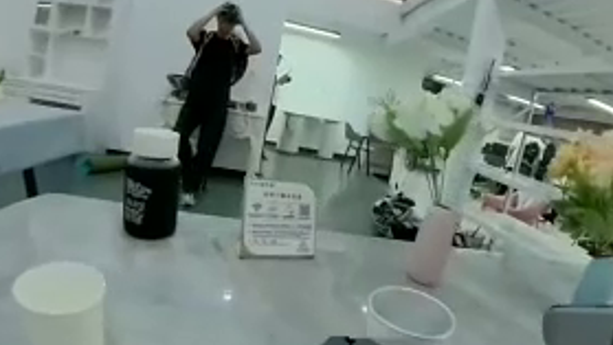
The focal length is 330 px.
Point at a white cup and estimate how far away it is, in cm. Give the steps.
Pixel: (400, 310)
Opposite edges: (367, 311), (453, 316)
Apparent span = sqrt((453 - 367)**2 + (316 - 311)**2) = 86 px
Real span ~ 7.6 cm
Distance from the camera = focal length * real span / apparent span = 330 * 7.6 / 86 = 29.2 cm
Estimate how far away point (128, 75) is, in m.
2.858
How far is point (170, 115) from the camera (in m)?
2.827
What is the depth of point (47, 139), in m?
0.982
